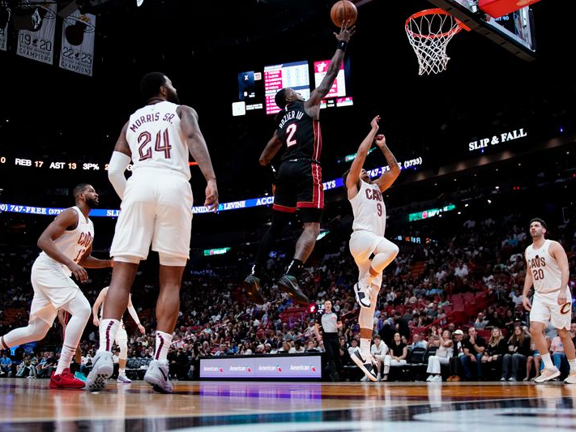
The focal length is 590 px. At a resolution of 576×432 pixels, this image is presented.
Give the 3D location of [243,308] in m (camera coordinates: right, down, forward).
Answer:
(-1.98, 4.09, 25.98)

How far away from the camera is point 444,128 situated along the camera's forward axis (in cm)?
2528

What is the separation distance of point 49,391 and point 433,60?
11.8m

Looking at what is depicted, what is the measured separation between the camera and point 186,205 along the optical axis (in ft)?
12.9

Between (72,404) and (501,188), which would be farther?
(501,188)

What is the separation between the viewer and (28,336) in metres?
5.65

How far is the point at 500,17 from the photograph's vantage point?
362 inches

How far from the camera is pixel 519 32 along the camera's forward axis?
9.70m

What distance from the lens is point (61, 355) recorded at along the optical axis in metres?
5.07

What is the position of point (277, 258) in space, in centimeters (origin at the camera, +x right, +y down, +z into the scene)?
(-56, 228, 3123)

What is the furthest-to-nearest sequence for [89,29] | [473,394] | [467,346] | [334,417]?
[89,29] > [467,346] > [473,394] > [334,417]

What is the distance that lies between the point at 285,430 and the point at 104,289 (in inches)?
298

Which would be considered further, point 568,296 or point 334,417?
point 568,296

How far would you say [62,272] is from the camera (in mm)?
5529

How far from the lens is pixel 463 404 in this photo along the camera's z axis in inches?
105

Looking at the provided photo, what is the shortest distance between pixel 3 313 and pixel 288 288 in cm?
2775

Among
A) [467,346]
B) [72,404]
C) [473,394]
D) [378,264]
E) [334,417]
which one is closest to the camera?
[334,417]

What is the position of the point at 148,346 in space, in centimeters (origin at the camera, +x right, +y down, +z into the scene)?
(-472, 442, 1980)

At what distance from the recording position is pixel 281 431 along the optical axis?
1.54 m

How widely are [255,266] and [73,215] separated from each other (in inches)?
69.9

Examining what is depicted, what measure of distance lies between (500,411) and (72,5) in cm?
1829

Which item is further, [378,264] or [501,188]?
[501,188]

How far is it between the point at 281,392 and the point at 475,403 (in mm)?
1767
